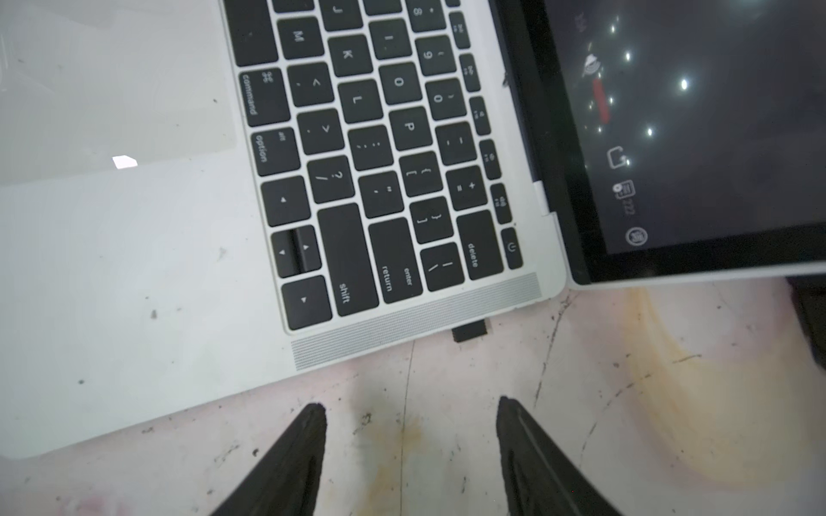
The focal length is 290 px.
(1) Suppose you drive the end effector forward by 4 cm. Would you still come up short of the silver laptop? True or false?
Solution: True.
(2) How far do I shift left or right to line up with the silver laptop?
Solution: 4.6 cm left.
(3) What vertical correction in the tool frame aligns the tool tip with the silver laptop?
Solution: 5.9 cm up.
